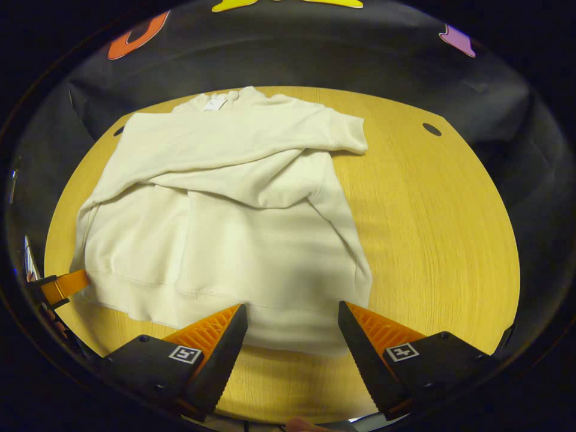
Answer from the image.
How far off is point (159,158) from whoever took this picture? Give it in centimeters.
about 22.8cm
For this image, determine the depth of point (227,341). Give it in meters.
about 0.085m
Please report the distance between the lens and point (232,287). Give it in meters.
about 0.158m
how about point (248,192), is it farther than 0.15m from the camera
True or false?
true
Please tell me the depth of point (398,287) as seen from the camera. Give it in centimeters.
about 16.6cm
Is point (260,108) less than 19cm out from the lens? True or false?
false
